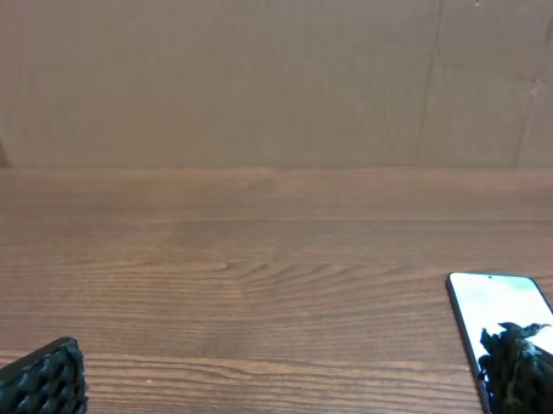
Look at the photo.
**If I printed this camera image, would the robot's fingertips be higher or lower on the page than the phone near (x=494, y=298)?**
lower

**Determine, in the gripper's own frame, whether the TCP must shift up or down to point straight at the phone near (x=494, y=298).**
down

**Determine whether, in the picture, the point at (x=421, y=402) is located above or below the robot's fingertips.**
below

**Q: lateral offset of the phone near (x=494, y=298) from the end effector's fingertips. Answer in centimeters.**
18.9 right

